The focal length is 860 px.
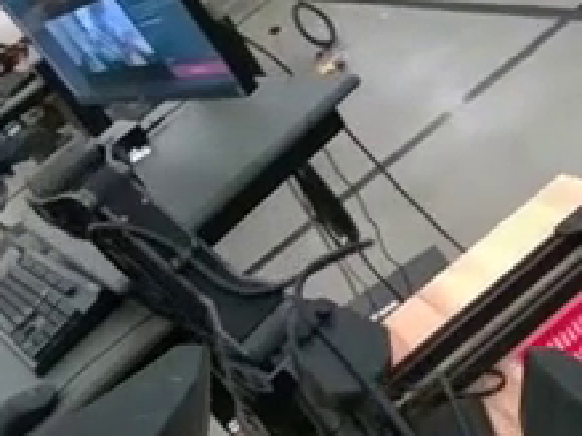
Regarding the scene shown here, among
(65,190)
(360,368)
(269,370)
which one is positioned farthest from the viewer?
(65,190)

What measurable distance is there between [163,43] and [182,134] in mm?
380

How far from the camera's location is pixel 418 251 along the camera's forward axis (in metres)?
2.754

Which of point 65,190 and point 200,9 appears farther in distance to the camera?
point 200,9

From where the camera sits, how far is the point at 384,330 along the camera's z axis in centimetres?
60.0

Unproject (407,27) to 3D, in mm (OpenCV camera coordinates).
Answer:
(598, -968, 4437)

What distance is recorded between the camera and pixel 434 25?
428.0 cm

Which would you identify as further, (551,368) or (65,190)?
(65,190)

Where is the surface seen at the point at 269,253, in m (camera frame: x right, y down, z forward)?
(-0.074, 0.128, 3.060)

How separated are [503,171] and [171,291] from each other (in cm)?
229.0

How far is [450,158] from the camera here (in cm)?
313.8

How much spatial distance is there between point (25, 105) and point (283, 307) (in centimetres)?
305.2

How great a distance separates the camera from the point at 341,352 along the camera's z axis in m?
0.594

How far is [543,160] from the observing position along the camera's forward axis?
2802mm

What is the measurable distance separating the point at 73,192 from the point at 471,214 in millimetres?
2189

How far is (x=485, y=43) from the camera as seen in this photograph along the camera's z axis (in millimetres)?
3756

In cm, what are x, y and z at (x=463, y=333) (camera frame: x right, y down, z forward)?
(17.2, 11.5, 85.7)

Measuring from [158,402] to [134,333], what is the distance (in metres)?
1.090

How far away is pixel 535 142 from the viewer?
292.2cm

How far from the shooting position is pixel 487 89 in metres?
3.427

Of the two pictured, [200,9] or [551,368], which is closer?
[551,368]

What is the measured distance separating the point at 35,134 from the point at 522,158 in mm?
1868

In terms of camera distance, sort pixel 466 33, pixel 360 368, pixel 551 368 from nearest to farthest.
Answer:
pixel 551 368 → pixel 360 368 → pixel 466 33
